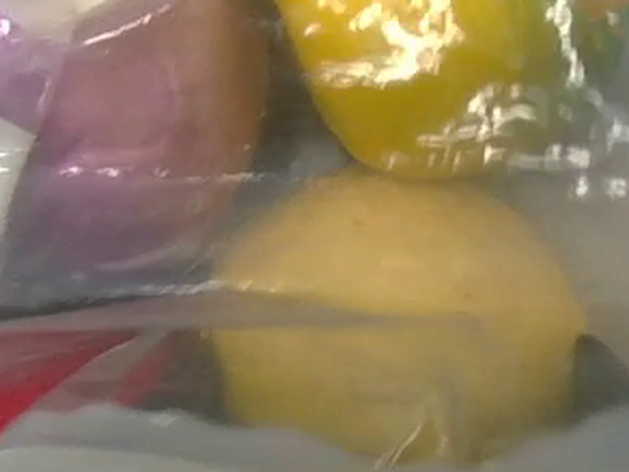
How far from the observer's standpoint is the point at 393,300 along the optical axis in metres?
0.120

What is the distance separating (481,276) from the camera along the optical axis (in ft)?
0.405

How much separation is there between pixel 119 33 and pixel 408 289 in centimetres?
5.5

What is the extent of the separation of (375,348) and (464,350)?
1.3 centimetres

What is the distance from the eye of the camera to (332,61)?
0.127 metres

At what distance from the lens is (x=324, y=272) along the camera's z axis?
12.3 cm

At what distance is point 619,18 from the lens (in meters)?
0.152

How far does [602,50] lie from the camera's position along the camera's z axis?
0.502 ft

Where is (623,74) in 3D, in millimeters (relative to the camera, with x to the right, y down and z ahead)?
(58, -31, 155)

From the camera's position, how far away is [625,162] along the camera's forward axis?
15.7cm

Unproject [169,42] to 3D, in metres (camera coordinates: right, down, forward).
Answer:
(-0.021, -0.028, 0.125)

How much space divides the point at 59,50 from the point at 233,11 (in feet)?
0.082

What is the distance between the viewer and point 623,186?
0.517 ft

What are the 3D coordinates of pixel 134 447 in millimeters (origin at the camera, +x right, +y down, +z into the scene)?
(-21, 25, 101)

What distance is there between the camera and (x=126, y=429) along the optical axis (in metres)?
0.105
